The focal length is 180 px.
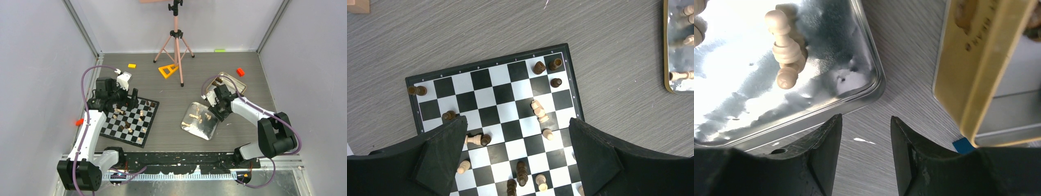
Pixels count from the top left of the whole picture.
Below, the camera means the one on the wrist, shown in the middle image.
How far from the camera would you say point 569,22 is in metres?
0.318

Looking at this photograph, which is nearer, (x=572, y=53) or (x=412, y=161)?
(x=412, y=161)

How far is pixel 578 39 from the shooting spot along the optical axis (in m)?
0.318

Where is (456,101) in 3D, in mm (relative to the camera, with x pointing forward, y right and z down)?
(296, -106, 5)

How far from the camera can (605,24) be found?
32.0 cm

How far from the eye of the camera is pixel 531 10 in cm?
31.6

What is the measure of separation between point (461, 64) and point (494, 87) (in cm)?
7.5

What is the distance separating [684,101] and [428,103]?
458 mm

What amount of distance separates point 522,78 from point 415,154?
235 millimetres

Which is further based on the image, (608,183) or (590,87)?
(590,87)

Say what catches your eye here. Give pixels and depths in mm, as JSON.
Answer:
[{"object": "board", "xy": [502, 94], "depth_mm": 298}]

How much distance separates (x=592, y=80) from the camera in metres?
0.318

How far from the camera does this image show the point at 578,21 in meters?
0.318

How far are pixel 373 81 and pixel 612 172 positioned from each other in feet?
1.257

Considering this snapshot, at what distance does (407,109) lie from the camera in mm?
309

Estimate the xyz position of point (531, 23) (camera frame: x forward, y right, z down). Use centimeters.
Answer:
(31.6, 1.9, -13.4)

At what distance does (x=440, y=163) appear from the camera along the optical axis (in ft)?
0.327

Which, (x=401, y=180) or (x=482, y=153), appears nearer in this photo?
(x=401, y=180)
